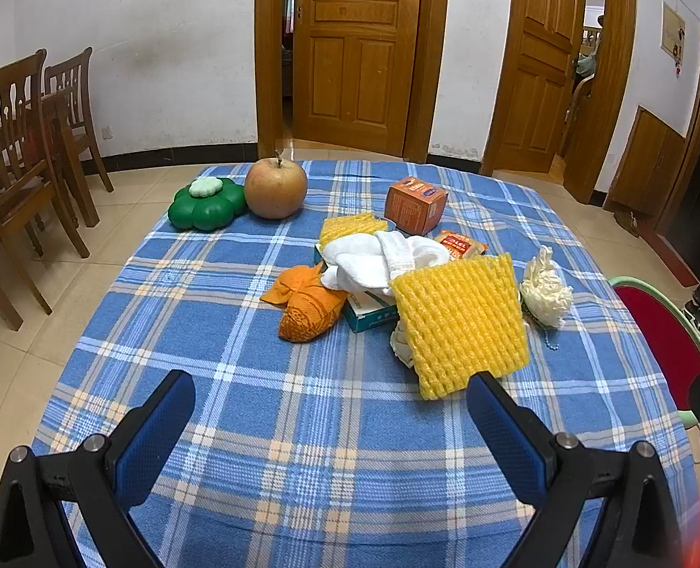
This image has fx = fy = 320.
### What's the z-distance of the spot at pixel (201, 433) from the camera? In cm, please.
16.5 centimeters

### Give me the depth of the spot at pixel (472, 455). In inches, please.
6.6 inches

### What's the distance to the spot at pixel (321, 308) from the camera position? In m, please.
0.218 meters

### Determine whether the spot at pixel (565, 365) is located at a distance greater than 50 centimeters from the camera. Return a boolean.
false

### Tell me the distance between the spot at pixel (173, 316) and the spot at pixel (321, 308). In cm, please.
12.1 centimeters

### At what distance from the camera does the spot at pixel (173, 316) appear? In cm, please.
22.9 centimeters

